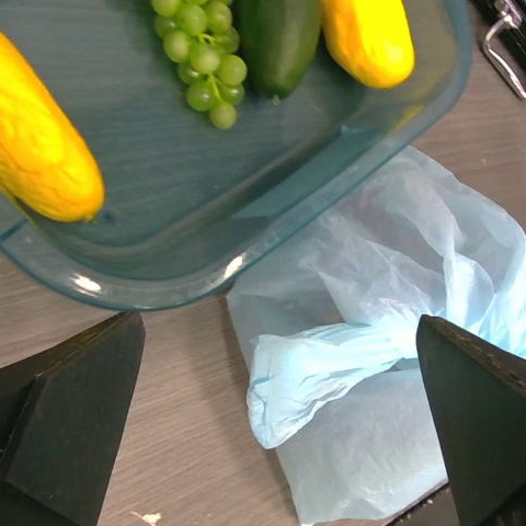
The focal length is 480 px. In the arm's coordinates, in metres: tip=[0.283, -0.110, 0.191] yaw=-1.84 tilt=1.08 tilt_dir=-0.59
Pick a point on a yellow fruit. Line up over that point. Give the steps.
Yellow fruit: pixel (366, 27)
Going straight down, the gripper lands at: (137, 321)
Gap right in the picture ≈ 0.145 m
Gap up in the picture ≈ 0.216 m
Picture right, in the arm's axes = (cos(yaw), sin(yaw)) = (cos(-1.84), sin(-1.84)) = (-0.266, -0.964)
Picture up, in the arm's axes = (-sin(yaw), cos(yaw)) = (0.964, -0.266)
Move = gap right · picture right + gap up · picture up = 0.145 · (-0.266, -0.964) + 0.216 · (0.964, -0.266) = (0.170, -0.197) m
Goal = tip + move = (0.283, -0.110) + (0.170, -0.197) = (0.453, -0.307) m
Length of the move = √(0.170² + (-0.197)²) = 0.260 m
Lined up before the move (within 0.02 m)? 0.260 ≥ 0.02, so no
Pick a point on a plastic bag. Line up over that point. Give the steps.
Plastic bag: pixel (414, 251)
Going straight down, the gripper lands at: (137, 321)
Gap right in the picture ≈ 0.118 m
Gap up in the picture ≈ 0.038 m
Picture right, in the arm's axes = (cos(yaw), sin(yaw)) = (cos(-1.84), sin(-1.84)) = (-0.266, -0.964)
Picture up, in the arm's axes = (-sin(yaw), cos(yaw)) = (0.964, -0.266)
Move = gap right · picture right + gap up · picture up = 0.118 · (-0.266, -0.964) + 0.038 · (0.964, -0.266) = (0.005, -0.124) m
Goal = tip + move = (0.283, -0.110) + (0.005, -0.124) = (0.288, -0.234) m
Length of the move = √(0.005² + (-0.124)²) = 0.124 m
Lined up before the move (within 0.02 m)? 0.124 ≥ 0.02, so no
